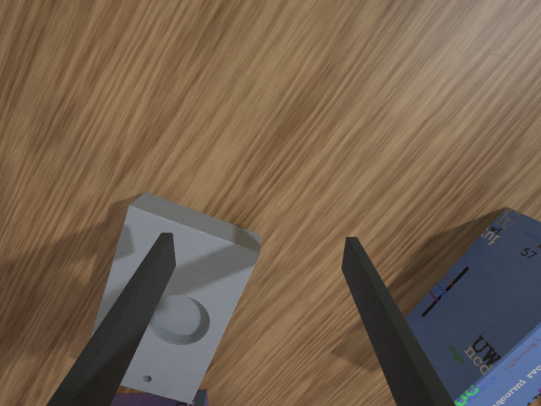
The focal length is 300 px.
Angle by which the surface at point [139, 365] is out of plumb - 90 degrees
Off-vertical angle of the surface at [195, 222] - 0 degrees
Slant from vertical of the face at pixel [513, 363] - 90 degrees
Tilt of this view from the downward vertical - 19 degrees
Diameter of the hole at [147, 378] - 0.006 m
